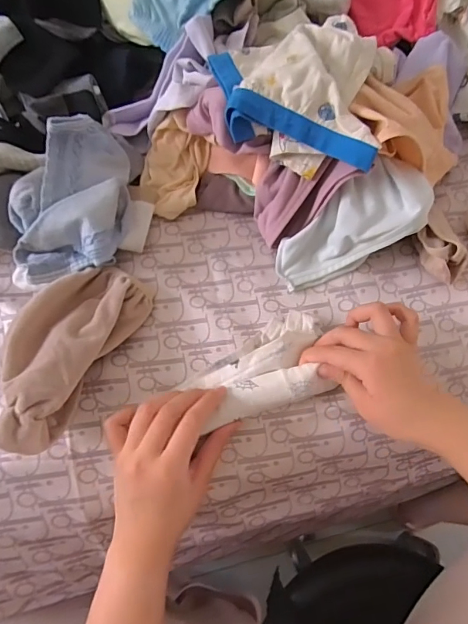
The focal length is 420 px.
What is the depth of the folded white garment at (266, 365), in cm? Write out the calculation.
Endpoints: (176, 388), (319, 337)
True size ≈ 14.1 cm
Size in pixels = √((319 − 176)² + (388 − 337)²) = 152 px
Depth = focal length × true size / size in pixels = 420 × 14.1 / 152 = 39.0 cm
